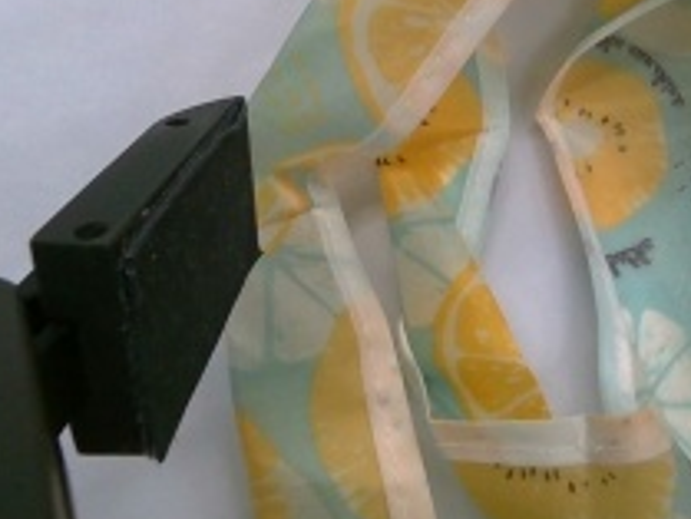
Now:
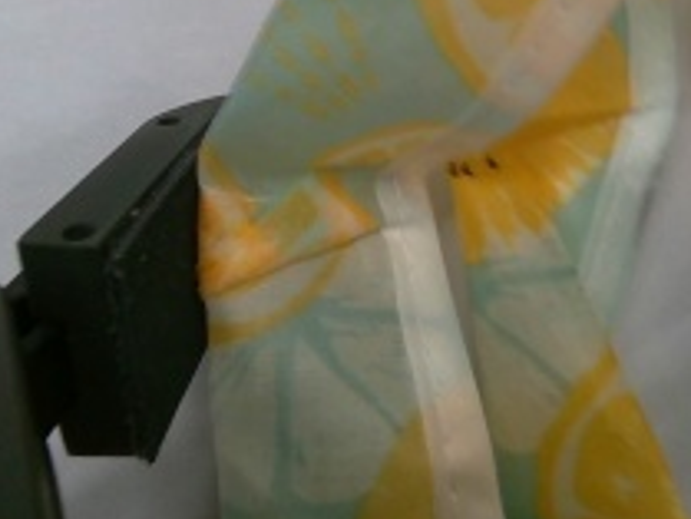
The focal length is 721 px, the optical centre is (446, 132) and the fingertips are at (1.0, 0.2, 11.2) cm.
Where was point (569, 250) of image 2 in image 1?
[449, 209]
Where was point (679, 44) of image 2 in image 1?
[511, 92]
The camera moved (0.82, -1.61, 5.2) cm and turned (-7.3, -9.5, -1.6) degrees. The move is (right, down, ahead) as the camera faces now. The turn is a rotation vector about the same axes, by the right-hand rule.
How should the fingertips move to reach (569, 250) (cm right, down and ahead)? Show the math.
Match in image 1: (449, 209)
Lens distortion: small
Corrected for the turn = (449, 209) rotated by (7.3, 9.5, 1.6) degrees = (569, 119)
Shift in y = 119 - 250 = -131 px
Pixels from centre = 119 - 132 = -13 px
Depth = (focal length · move down - pixels from centre · move ahead) / shift = (721 · (-1.61) - (-13) · 5.2) / (-131) = (-1160.81 - (-67.6)) / (-131) = -1093.21 / (-131) = 8.3 cm
Right of the camera = (x - centre x) · depth / focal length = (569 - 446) · 8.3 / 721 = 1.4 cm
Down from the camera = (y - centre y) · depth / focal length = (250 - 132) · 8.3 / 721 = 1.4 cm
Offset = (right, down, depth) - fingertips = (1.4, 1.4, 8.3) - (1.0, 0.2, 11.2) = (0.4, 1.2, -2.9) cm
Between the fingers? maybe
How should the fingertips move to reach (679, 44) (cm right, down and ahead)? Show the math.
Match in image 1: (511, 92)
Lens distortion: small
Corrected for the turn = (511, 92) rotated by (7.3, 9.5, 1.6) degrees = (639, 0)
Shift in y = 0 - 44 = -44 px
Pixels from centre = 0 - 132 = -132 px
Depth = (focal length · move down - pixels from centre · move ahead) / shift = (721 · (-1.61) - (-132) · 5.2) / (-44) = (-1160.81 - (-686.4)) / (-44) = -474.41 / (-44) = 10.8 cm
Right of the camera = (x - centre x) · depth / focal length = (679 - 446) · 10.8 / 721 = 3.5 cm
Down from the camera = (y - centre y) · depth / focal length = (44 - 132) · 10.8 / 721 = -1.3 cm
Offset = (right, down, depth) - fingertips = (3.5, -1.3, 10.8) - (1.0, 0.2, 11.2) = (2.5, -1.5, -0.4) cm
Between the fingers? maybe
